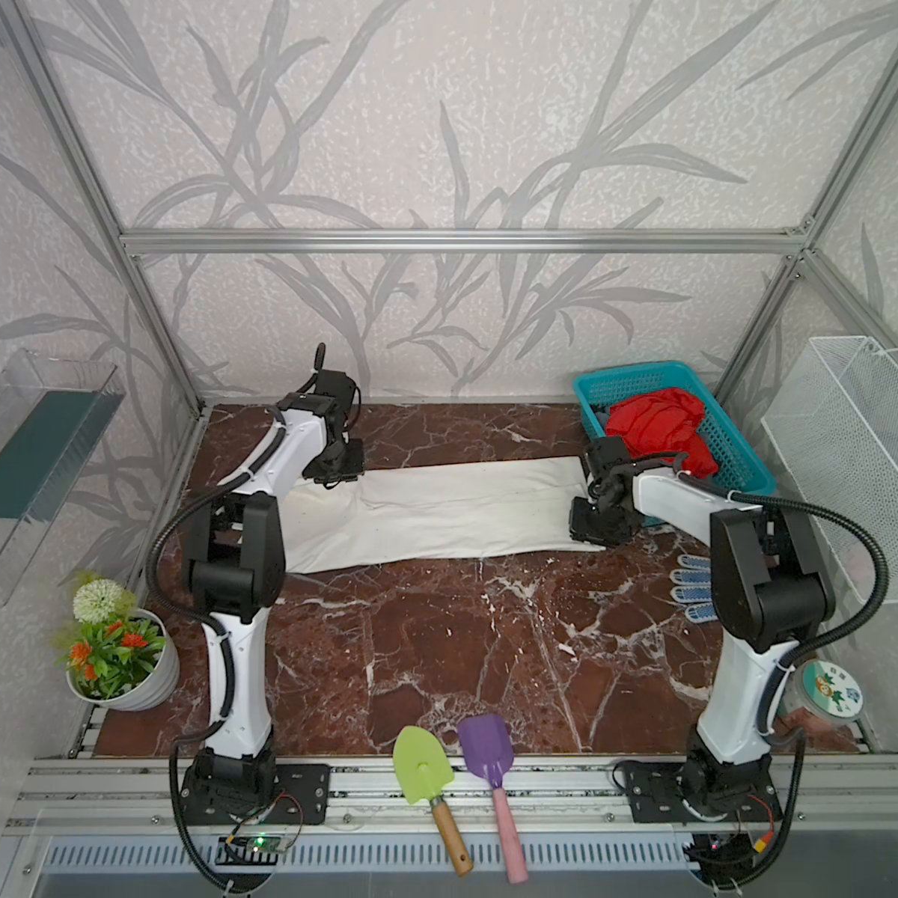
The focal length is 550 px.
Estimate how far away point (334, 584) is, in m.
0.961
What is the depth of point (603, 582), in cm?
96.3
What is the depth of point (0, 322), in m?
0.732
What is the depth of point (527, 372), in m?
1.242
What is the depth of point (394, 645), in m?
0.892
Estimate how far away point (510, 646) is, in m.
0.891
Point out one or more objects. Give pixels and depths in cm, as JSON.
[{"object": "aluminium frame crossbar", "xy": [134, 242], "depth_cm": 95.8}, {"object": "aluminium front rail", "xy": [58, 795], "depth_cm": 76.5}, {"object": "purple toy shovel", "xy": [488, 744], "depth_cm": 78.3}, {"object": "potted artificial flowers", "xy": [115, 654], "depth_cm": 71.5}, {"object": "green toy shovel", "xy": [422, 768], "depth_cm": 75.9}]
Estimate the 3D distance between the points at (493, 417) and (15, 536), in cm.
87.4
